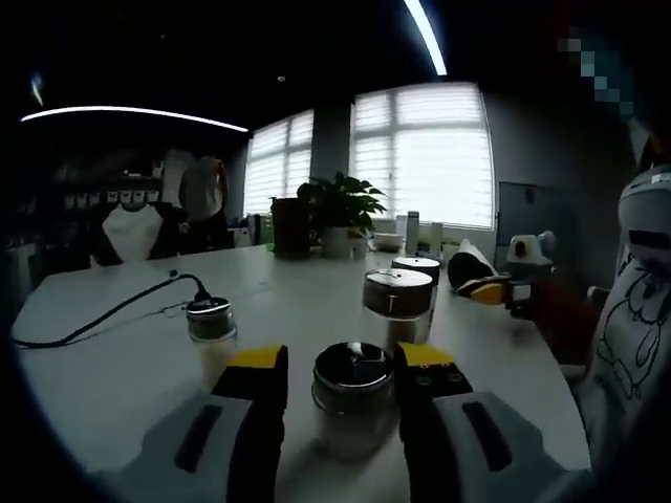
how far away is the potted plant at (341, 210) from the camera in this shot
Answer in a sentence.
The distance from the camera to the potted plant at (341, 210) is 0.92 meters.
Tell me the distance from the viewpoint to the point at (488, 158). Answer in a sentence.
The point at (488, 158) sits 1.85 meters from the camera.
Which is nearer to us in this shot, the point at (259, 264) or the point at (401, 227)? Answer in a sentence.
Of the point at (259, 264) and the point at (401, 227), the lower depth value goes to the point at (259, 264).
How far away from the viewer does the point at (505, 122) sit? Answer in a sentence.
From the lens, the point at (505, 122) is about 1.61 meters away.
